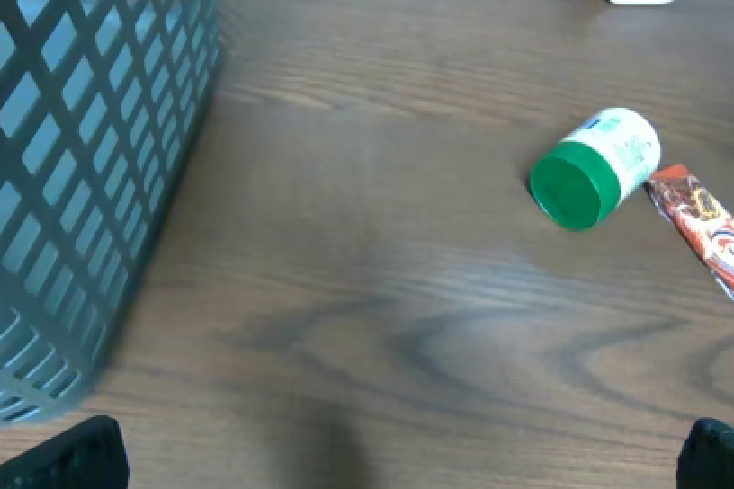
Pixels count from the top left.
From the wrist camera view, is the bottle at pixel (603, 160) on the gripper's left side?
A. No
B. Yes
A

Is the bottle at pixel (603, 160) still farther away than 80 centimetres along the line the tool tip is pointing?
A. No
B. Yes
A

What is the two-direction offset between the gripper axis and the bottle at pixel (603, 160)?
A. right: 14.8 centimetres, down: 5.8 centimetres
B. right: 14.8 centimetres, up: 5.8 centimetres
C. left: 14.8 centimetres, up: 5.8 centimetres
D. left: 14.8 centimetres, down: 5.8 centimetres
A

